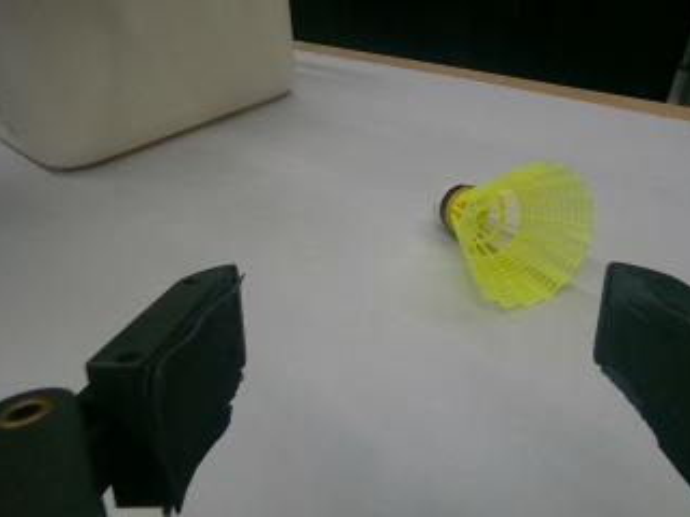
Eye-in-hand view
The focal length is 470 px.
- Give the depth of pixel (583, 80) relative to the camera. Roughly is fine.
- I'd say 145 centimetres.
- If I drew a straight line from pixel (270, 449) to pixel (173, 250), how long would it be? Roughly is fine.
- The distance is about 14 centimetres.
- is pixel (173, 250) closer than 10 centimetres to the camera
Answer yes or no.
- no
